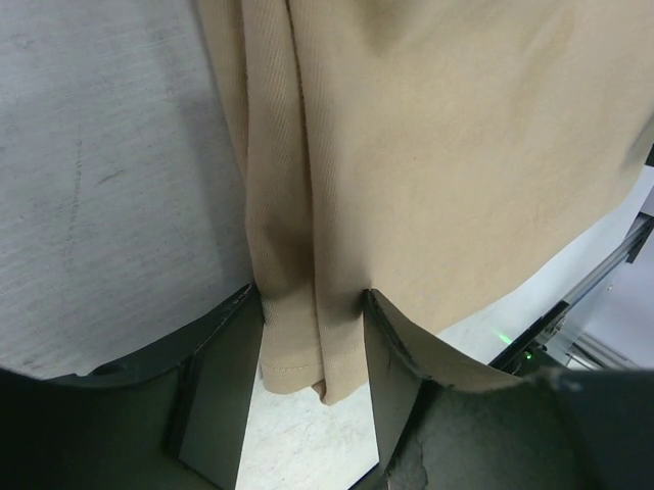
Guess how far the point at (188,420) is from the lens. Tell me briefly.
The z-distance from the camera to the point at (188,420) is 2.7 inches.
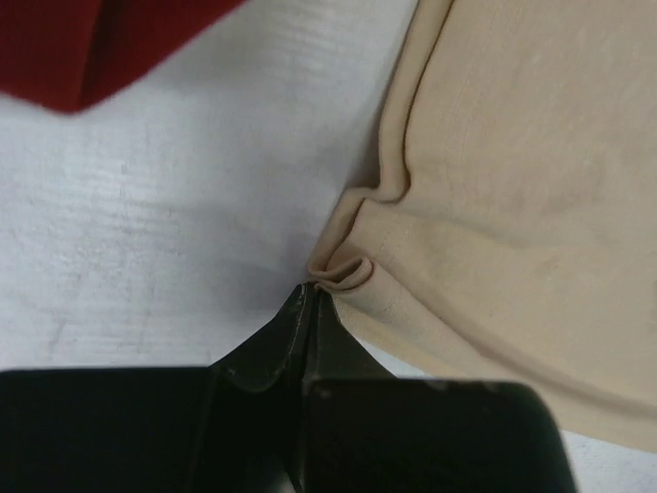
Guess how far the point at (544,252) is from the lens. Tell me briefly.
The z-distance from the camera to the point at (544,252) is 6.8 inches.
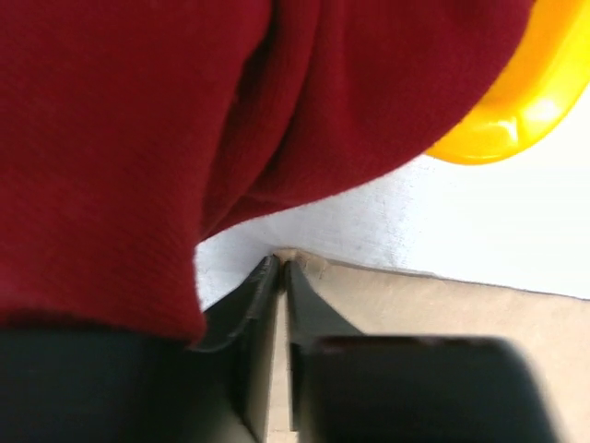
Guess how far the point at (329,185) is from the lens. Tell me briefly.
The z-distance from the camera to the point at (329,185) is 2.6 inches.
